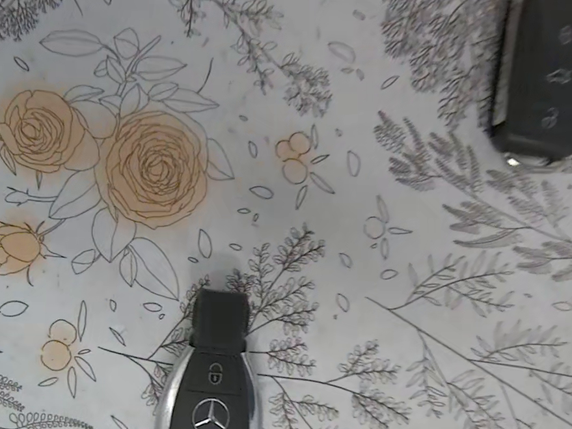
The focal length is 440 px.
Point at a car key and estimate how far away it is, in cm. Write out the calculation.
Pixel: (208, 420)
Edges: (160, 400), (257, 404)
Apparent size = sqrt((257 - 160)**2 + (404 - 400)**2) = 97 px
Actual size ~ 3.4 cm
Distance from the camera = focal length * actual size / apparent size = 440 * 3.4 / 97 = 15.4 cm
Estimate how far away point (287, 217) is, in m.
0.17
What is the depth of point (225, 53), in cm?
16.0
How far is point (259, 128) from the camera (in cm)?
16.3
